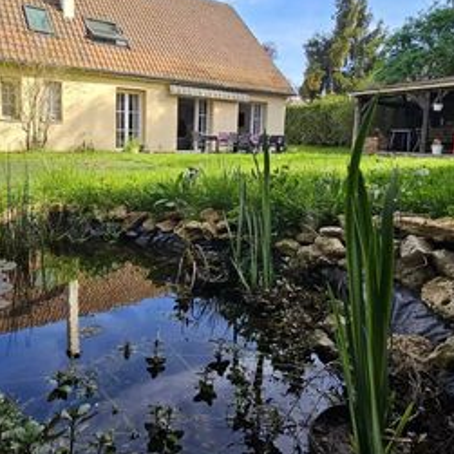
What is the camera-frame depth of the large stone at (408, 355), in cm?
192.3
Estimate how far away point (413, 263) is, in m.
2.471
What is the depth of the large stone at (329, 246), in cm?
292.0
